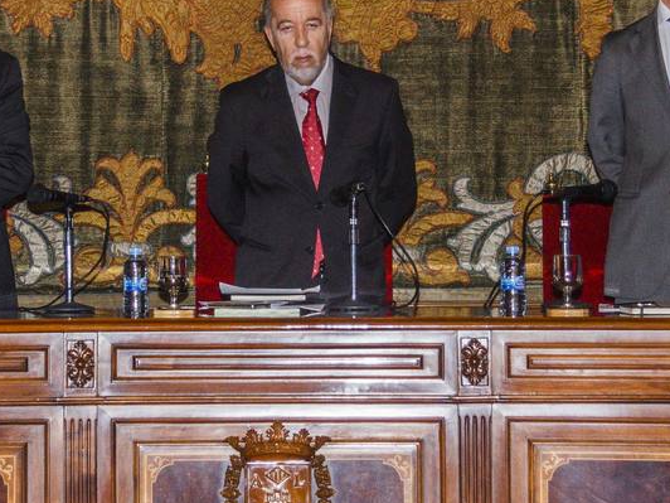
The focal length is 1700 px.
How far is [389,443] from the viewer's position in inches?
169

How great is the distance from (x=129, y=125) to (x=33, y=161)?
0.42m

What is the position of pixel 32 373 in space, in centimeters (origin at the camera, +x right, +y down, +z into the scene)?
(-76, 30, 425)

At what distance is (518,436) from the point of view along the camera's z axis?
429 cm

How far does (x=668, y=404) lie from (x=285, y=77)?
1.47m

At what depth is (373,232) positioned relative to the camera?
484 centimetres

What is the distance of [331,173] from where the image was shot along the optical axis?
4852 mm

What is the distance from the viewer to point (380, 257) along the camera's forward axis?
4910 millimetres

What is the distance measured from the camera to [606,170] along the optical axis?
509cm

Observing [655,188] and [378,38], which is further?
[378,38]

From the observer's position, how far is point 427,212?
19.6ft

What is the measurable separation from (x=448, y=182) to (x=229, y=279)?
107 centimetres

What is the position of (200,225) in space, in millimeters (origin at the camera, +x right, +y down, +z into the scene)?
(-425, -84, 5382)

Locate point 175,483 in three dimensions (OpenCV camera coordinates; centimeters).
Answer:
(-40, 58, 426)

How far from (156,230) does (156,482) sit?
5.98 feet

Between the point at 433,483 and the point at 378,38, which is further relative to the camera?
the point at 378,38

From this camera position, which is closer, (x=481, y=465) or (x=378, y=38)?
(x=481, y=465)

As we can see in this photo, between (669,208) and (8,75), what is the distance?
1965 millimetres

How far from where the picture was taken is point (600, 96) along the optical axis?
5075 mm

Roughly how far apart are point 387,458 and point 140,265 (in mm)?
905

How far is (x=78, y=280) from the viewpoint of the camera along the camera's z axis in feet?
19.4
